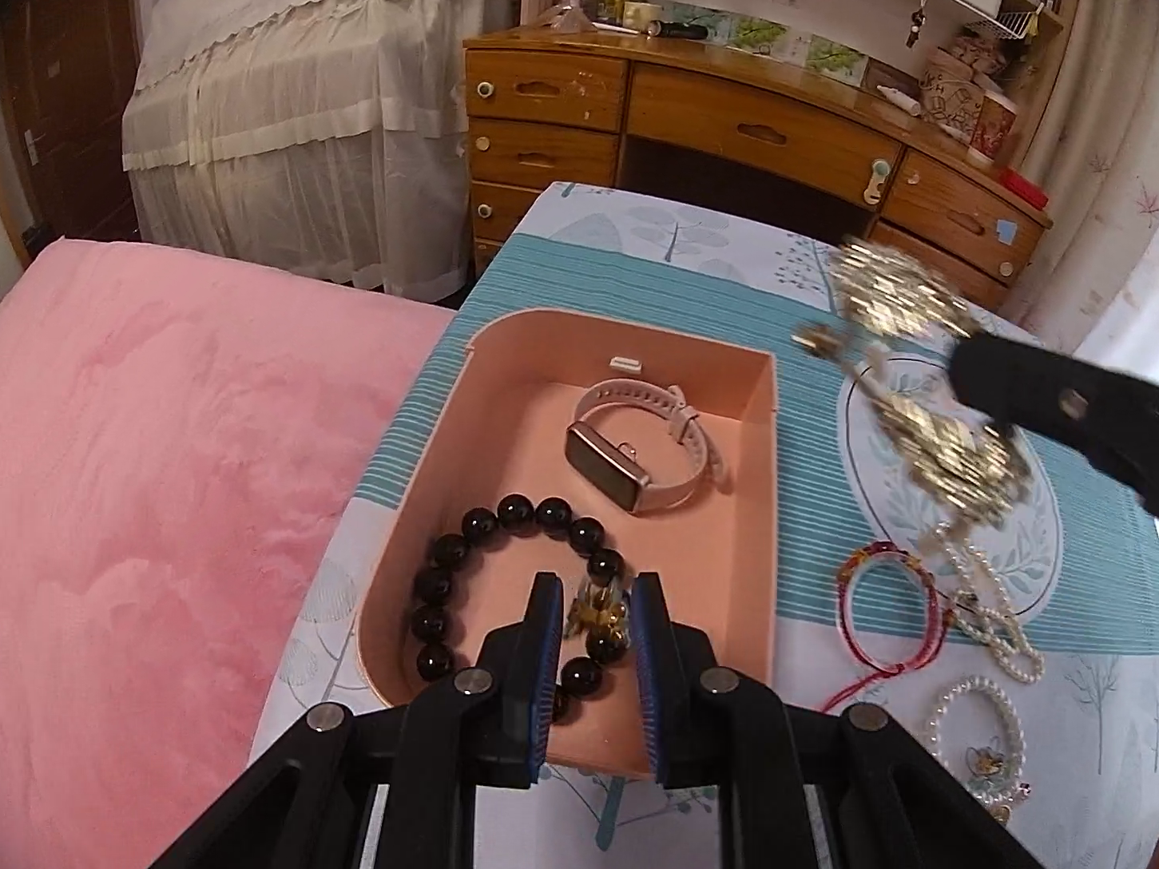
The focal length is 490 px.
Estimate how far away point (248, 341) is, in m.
0.43
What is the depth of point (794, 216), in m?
0.81
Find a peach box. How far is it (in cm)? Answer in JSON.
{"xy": [498, 438], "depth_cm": 22.4}
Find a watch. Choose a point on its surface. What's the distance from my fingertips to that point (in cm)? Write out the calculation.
Where the fingertips would meet: pixel (597, 581), depth ≈ 13.1 cm
Watch: pixel (609, 467), depth ≈ 20.4 cm
Ahead = object depth - fingertip depth = 20.4 - 13.1 = 7.3 cm
Right of the fingertips ≈ 0.5 cm
Down from the fingertips ≈ -2.9 cm
Total distance = √(ahead² + right² + down²) = √(7.3² + 0.5² + (-2.9)²) = 7.9 cm
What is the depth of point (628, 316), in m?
0.29
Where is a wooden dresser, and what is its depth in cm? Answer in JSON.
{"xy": [555, 103], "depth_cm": 76.3}
